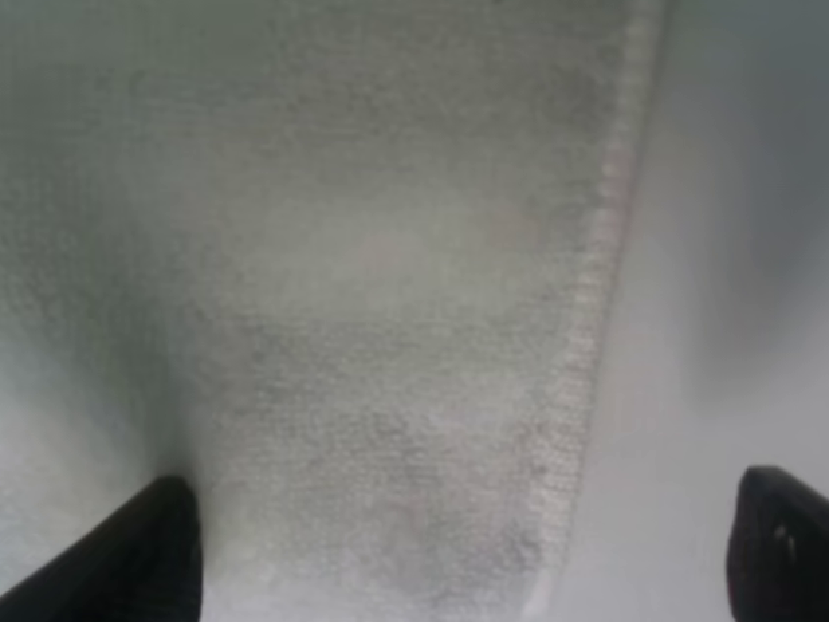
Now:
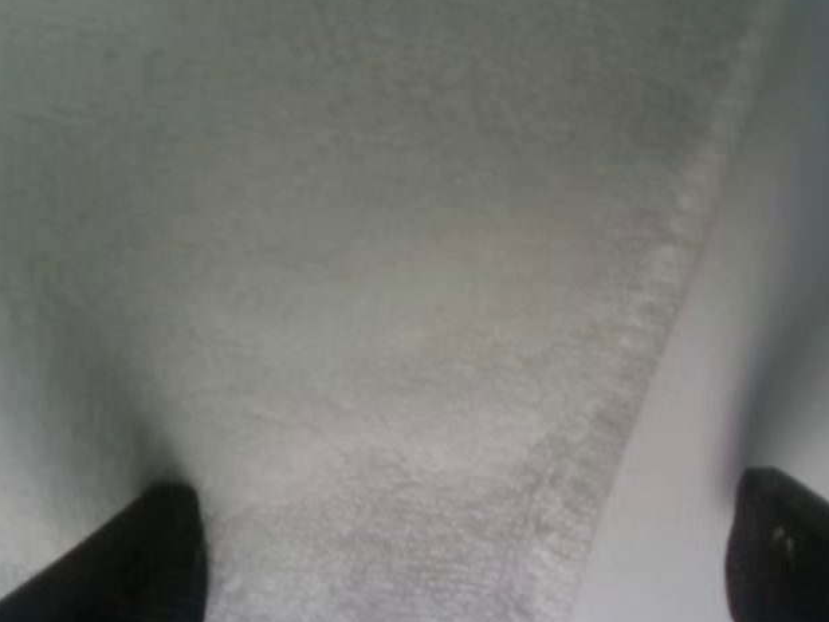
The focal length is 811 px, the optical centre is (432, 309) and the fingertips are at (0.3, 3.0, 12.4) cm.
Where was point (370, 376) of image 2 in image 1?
[360, 341]
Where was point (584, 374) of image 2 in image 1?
[548, 331]
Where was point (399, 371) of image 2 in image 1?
[384, 337]
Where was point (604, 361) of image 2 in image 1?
[564, 317]
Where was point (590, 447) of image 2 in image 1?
[567, 393]
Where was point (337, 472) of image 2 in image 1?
[346, 439]
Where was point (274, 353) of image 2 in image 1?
[275, 324]
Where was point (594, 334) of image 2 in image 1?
[550, 294]
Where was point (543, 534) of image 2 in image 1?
[539, 475]
